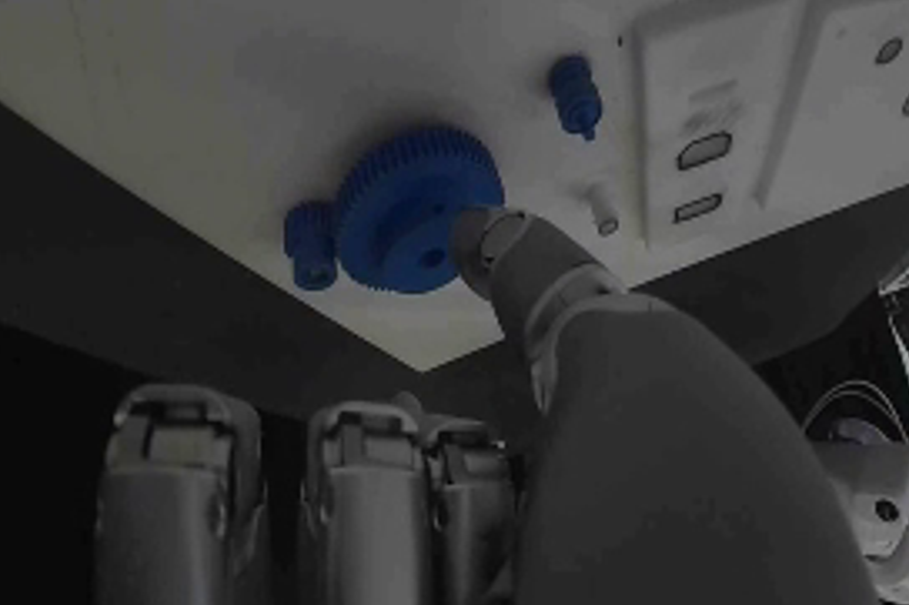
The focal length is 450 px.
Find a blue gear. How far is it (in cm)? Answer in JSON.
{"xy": [396, 205], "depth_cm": 13.7}
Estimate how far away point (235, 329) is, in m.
0.201
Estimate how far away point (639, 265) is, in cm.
25.2
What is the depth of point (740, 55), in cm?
12.5
